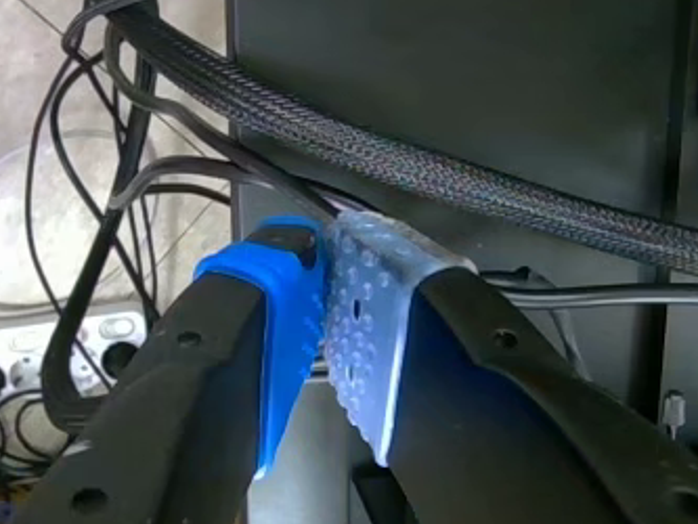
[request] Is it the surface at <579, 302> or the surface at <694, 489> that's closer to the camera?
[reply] the surface at <694, 489>
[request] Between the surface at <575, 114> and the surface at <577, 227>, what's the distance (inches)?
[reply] 2.1in
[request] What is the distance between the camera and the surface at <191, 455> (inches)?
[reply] 2.9in
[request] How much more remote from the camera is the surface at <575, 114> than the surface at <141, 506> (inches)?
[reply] 9.6in
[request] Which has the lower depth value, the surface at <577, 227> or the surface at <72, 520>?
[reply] the surface at <72, 520>
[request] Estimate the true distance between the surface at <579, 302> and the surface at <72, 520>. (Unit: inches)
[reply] 9.1in
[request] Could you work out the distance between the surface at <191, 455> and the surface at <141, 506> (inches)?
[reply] 0.4in
